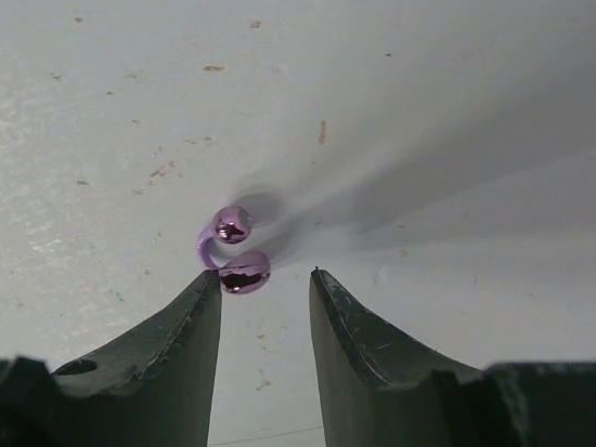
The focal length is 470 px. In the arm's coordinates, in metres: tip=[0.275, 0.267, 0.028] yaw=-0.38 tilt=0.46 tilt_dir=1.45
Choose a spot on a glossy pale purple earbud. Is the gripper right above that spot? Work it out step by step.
Glossy pale purple earbud: pixel (244, 272)
Where the gripper would land: (270, 254)
Error right in the picture ≈ -0.009 m
Error up in the picture ≈ -0.006 m
Picture right, in the arm's axes = (cos(yaw), sin(yaw)) = (cos(-0.38), sin(-0.38)) = (0.929, -0.371)
Picture up, in the arm's axes = (-sin(yaw), cos(yaw)) = (0.371, 0.929)
Move = error right * picture right + error up * picture up = -0.009 * (0.929, -0.371) + (-0.006) * (0.371, 0.929) = (-0.011, -0.002) m
New position = tip + move = (0.275, 0.267) + (-0.011, -0.002) = (0.264, 0.265) m
Length of the move = sqrt((-0.011)^2 + (-0.002)^2) = 0.011 m
Lined up (within 0.02 m)? 0.011 < 0.02, so yes
